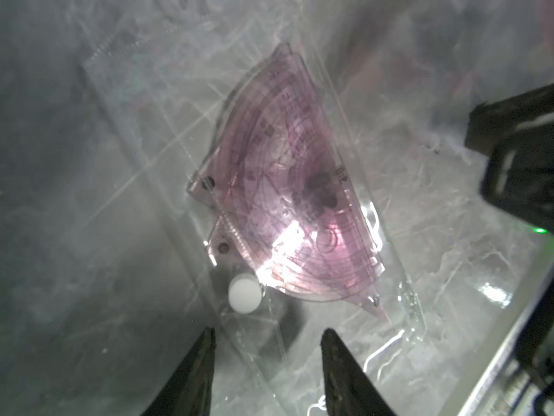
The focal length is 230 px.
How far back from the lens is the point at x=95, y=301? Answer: approximately 7.9 centimeters
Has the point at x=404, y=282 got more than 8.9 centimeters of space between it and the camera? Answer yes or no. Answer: yes
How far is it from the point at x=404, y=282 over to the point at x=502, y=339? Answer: approximately 9.1 centimeters
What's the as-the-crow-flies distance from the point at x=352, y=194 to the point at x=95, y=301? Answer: approximately 10.8 centimeters
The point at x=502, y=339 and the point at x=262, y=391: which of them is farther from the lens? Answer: the point at x=502, y=339
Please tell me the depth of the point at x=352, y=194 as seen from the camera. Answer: approximately 10.7 centimeters
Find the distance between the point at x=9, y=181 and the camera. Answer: approximately 7.0 centimeters
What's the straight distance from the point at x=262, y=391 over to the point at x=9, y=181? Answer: approximately 11.7 centimeters
